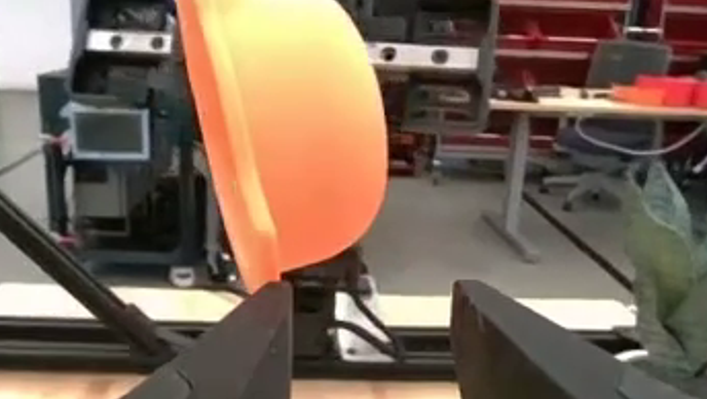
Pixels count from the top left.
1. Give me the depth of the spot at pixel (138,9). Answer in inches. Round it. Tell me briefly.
The camera is separated from the spot at pixel (138,9) by 12 inches.
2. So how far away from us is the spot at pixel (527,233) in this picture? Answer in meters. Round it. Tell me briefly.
The distance between the lens and the spot at pixel (527,233) is 3.58 meters.
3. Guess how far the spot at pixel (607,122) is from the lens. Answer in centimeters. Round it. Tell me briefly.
The spot at pixel (607,122) lies at roughly 362 centimeters from the camera.
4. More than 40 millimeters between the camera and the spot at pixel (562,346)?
Yep
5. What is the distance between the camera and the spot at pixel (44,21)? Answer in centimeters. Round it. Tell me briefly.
The distance from the camera to the spot at pixel (44,21) is 484 centimeters.
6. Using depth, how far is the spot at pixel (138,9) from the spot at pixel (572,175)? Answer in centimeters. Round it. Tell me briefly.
The distance from the spot at pixel (138,9) to the spot at pixel (572,175) is 428 centimeters.
